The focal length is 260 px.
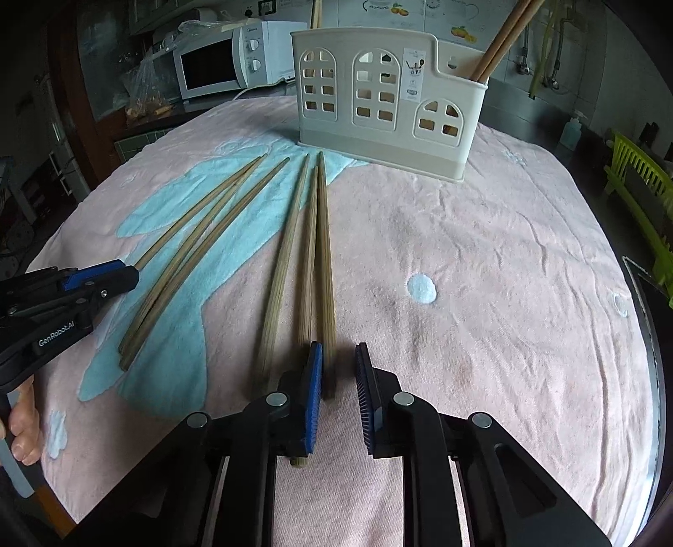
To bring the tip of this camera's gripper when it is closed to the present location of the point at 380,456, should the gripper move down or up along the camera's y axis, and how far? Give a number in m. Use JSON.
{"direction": "down", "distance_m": 0.017}

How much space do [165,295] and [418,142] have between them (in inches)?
9.76

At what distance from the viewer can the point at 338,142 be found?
246 millimetres

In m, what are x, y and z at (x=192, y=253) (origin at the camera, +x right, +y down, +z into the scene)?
(-0.108, -0.024, 0.173)

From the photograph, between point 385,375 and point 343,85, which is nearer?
point 385,375

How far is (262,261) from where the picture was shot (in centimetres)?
16.6

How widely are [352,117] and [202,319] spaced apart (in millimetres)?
224

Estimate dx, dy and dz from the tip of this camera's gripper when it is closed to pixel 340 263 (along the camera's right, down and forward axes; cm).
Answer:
(0.2, -5.1, 3.4)

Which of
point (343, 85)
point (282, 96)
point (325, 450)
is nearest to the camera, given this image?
point (325, 450)

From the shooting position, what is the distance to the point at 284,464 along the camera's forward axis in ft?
0.32

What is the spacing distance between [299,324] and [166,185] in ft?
0.80

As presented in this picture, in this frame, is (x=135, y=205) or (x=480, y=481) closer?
(x=480, y=481)

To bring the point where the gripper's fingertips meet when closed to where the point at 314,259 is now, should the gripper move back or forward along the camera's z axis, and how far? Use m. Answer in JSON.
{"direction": "forward", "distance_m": 0.036}

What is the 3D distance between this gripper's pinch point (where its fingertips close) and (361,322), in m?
0.02

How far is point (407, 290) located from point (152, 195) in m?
0.28

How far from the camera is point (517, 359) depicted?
0.392 feet

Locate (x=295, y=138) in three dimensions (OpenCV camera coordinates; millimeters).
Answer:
(-51, -189, 291)

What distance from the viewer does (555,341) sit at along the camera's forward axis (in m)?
0.12

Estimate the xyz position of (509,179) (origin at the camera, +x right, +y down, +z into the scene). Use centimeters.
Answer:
(21.1, -13.1, 24.4)

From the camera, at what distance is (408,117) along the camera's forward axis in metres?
0.19

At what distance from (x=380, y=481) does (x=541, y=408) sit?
100 mm

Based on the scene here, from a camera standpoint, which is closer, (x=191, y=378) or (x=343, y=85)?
(x=191, y=378)

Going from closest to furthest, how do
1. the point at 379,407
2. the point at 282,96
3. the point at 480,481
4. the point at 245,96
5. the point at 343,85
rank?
the point at 480,481
the point at 379,407
the point at 343,85
the point at 282,96
the point at 245,96

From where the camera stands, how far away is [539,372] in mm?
113

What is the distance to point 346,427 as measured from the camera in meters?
0.11

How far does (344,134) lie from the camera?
9.27 inches

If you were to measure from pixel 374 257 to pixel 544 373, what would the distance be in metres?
0.13
